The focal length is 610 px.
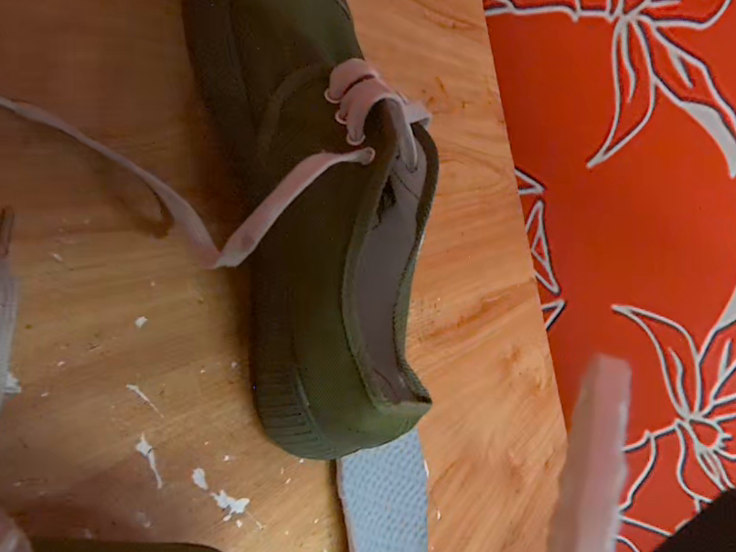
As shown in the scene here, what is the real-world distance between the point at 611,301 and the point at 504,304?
20.0 cm

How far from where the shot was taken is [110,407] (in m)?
0.267

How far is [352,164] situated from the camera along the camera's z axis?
27.8cm

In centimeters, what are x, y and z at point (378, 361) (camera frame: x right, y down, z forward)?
(0.8, 3.8, 30.3)

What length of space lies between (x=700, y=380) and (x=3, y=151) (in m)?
0.662

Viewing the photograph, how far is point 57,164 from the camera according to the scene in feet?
0.886

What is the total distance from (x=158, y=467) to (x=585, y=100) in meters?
0.589

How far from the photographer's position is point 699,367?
65.0cm

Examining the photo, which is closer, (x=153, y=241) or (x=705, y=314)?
(x=153, y=241)

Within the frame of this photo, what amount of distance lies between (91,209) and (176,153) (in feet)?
0.162

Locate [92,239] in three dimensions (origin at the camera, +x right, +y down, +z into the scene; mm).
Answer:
(-96, -12, 274)

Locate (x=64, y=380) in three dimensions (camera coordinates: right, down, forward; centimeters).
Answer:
(-9.9, 3.6, 25.7)

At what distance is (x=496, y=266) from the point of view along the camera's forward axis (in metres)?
0.583

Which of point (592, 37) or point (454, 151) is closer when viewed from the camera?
point (454, 151)

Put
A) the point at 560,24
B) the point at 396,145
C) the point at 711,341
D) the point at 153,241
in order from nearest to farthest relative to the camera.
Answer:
1. the point at 396,145
2. the point at 153,241
3. the point at 711,341
4. the point at 560,24

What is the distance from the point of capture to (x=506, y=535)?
0.512 m

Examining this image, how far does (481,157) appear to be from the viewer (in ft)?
1.943

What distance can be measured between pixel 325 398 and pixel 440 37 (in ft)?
1.236

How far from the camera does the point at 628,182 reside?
66.9 cm

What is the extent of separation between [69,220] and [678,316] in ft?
1.997

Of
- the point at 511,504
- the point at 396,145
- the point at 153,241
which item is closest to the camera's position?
the point at 396,145

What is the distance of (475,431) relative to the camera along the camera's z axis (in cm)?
49.6

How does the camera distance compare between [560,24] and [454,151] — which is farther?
[560,24]
